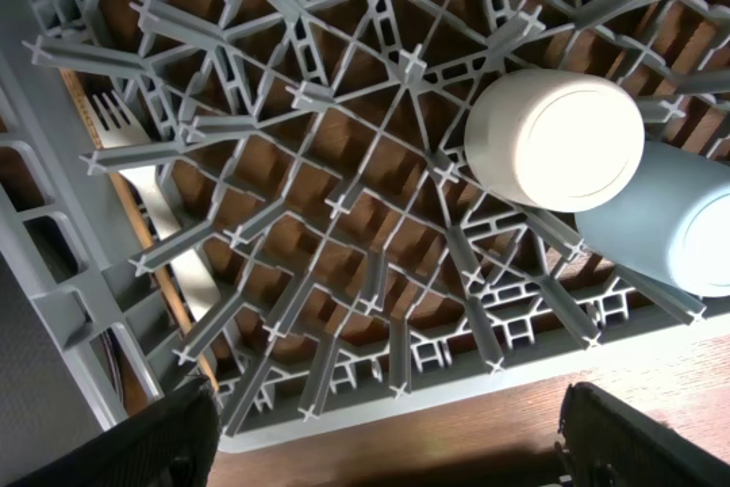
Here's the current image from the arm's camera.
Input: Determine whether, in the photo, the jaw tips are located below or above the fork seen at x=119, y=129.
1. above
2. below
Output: 2.
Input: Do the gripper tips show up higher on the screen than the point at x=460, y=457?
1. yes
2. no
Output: 1.
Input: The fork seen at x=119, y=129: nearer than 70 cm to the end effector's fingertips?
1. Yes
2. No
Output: 1.
